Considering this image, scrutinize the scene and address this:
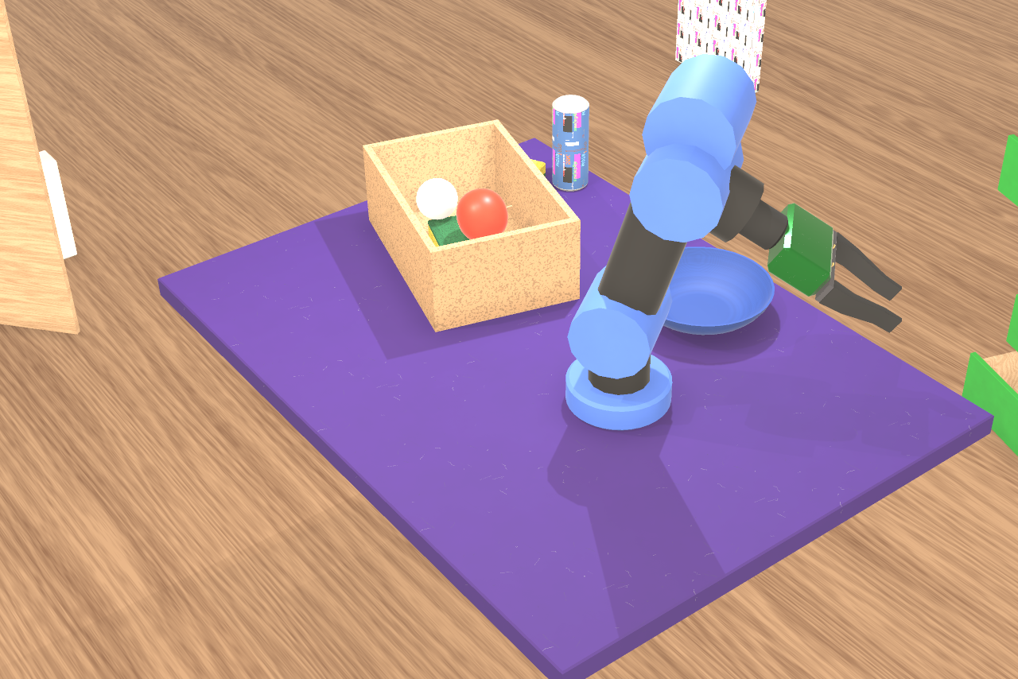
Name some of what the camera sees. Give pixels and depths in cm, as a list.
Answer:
- bowl [716,292]: 194.3 cm
- ball [437,199]: 200.0 cm

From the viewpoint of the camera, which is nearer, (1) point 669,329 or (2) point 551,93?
(1) point 669,329

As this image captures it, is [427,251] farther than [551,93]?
No

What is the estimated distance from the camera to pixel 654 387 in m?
1.730

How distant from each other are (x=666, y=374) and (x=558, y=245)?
0.243 metres

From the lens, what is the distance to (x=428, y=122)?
13.873ft

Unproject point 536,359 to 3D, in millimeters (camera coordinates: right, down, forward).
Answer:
(34, 25, 1837)

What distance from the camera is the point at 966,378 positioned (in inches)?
122.38

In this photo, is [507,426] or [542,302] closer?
[507,426]

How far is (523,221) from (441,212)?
4.94 inches

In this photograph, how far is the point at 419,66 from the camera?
14.870ft

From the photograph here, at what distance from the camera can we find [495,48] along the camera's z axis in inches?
182.07

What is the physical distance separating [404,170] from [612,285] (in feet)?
1.785

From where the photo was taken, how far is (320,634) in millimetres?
2637

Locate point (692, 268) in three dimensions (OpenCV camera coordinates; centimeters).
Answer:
(24.3, -9.4, 196.2)

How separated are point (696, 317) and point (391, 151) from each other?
1.619ft

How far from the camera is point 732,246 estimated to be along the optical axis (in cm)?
366.0

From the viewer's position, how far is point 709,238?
12.123 ft
